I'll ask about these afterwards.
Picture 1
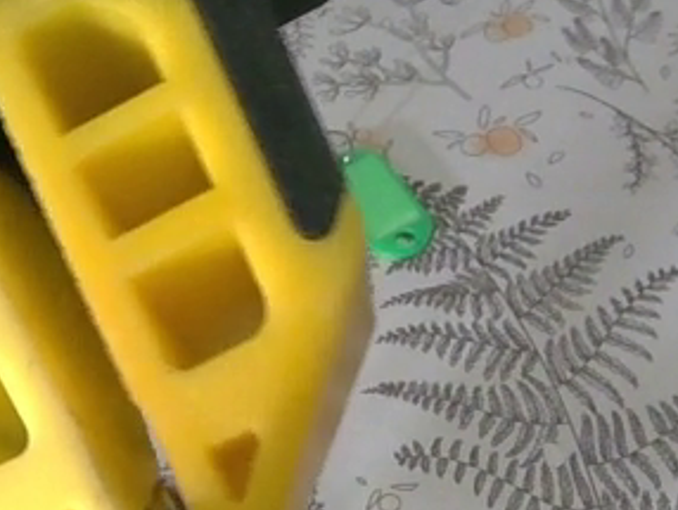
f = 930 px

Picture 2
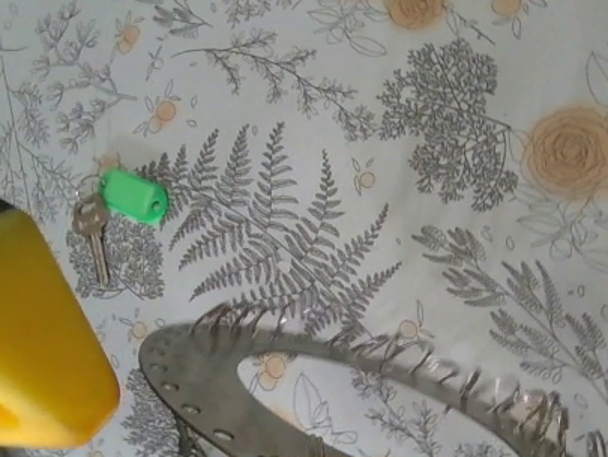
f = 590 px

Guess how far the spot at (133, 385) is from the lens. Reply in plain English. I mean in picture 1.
The spot at (133, 385) sits about 0.080 metres away.
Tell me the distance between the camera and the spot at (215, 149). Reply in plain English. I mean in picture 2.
Close to 0.317 metres.
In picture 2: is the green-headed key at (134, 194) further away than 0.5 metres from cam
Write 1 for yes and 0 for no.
0
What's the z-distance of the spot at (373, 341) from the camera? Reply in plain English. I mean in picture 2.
0.266 metres, roughly.
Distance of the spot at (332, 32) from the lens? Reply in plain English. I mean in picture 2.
Somewhere near 0.305 metres.
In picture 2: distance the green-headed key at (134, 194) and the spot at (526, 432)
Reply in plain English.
Around 0.229 metres.
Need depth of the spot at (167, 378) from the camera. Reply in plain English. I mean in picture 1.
Maybe 0.081 metres.
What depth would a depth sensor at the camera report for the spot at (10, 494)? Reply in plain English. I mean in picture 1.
It's 0.082 metres away.
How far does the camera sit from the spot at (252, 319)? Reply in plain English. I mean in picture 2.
Looks like 0.290 metres.
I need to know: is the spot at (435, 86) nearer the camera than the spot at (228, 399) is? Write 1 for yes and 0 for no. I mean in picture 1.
0
